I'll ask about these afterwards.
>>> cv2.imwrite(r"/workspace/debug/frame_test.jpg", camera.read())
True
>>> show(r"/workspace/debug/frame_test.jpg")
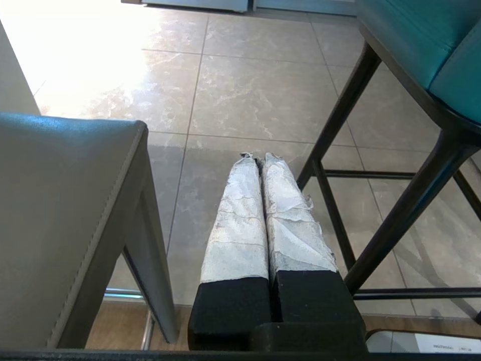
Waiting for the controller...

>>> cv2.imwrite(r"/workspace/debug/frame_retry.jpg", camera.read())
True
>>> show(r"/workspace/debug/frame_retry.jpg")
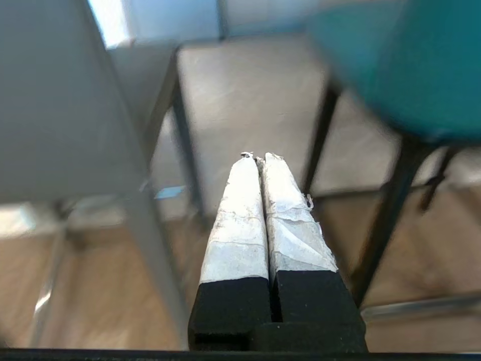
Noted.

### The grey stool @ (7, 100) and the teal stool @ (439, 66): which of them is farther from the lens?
the teal stool

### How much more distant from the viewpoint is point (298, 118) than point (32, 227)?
around 464 millimeters

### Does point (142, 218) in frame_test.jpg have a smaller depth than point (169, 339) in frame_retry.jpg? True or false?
true

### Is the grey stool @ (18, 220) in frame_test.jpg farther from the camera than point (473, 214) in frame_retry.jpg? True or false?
false

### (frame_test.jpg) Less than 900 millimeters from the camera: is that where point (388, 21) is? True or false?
true

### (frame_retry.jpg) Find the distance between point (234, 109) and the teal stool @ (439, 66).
around 1300 millimeters

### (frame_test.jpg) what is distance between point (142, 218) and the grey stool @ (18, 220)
around 139 millimeters

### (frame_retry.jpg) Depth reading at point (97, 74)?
around 259 millimeters

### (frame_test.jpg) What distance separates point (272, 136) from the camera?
around 1170 millimeters

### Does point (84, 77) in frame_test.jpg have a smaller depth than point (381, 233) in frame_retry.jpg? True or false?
false

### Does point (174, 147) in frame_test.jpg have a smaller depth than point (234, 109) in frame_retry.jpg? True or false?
true

